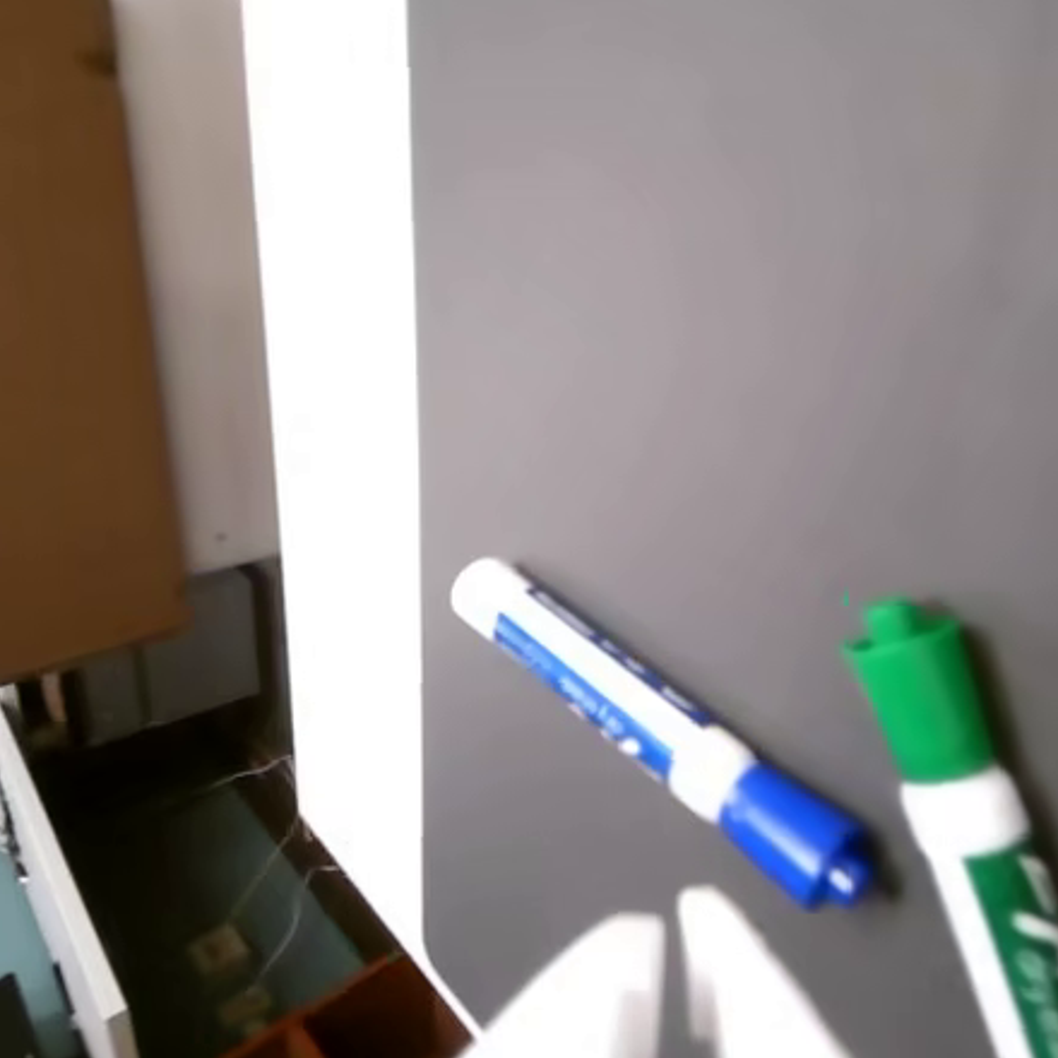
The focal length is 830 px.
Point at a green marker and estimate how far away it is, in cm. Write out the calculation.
Position in the image: (963, 801)
Endpoints: (929, 857), (1028, 820)
Size in pixels = sqrt((1028 - 929)**2 + (857 - 820)**2) = 106 px
Real size ~ 1.6 cm
Depth = focal length * real size / size in pixels = 830 * 1.6 / 106 = 12.5 cm
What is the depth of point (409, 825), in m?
0.350
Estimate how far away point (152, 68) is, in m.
0.552
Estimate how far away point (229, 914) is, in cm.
259.1
